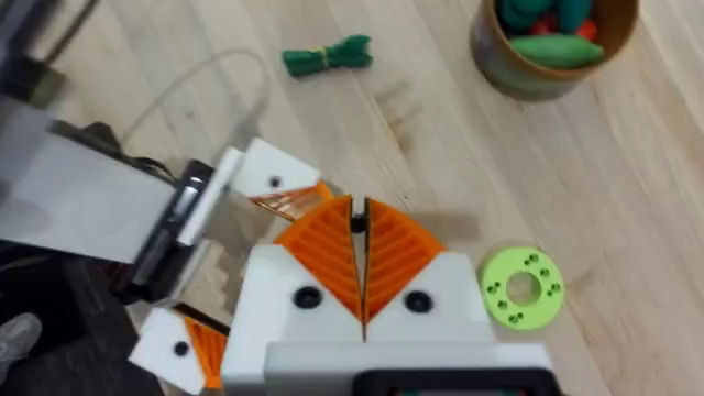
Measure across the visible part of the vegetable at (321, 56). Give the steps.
Actual span ≈ 9.4 cm
Edge pixels: (283, 62), (367, 50)
Span in the image = √((367 − 283)² + (62 − 50)²) = 85 px
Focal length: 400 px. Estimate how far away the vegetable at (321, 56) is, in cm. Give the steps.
Distance = focal length × actual span / span in the image = 400 × 9.4 / 85 = 44.2 cm
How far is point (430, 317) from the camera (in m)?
0.12
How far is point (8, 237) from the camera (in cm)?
18.8
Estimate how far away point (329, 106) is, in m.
0.46
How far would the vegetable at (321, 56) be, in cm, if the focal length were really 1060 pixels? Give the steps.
Distance = focal length × actual span / span in the image = 1060 × 9.4 / 85 = 117.2 cm
